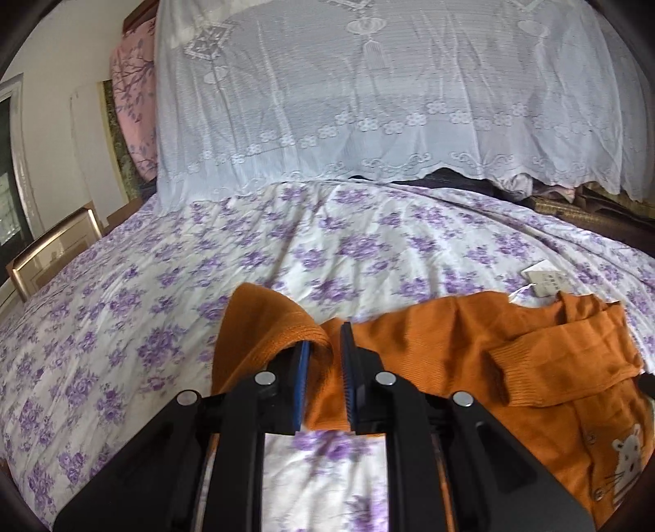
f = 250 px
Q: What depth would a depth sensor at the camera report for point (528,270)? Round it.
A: 11 inches
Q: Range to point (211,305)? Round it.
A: 12 inches
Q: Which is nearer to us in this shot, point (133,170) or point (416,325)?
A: point (416,325)
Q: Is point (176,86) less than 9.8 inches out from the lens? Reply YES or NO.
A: NO
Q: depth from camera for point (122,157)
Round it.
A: 39 inches
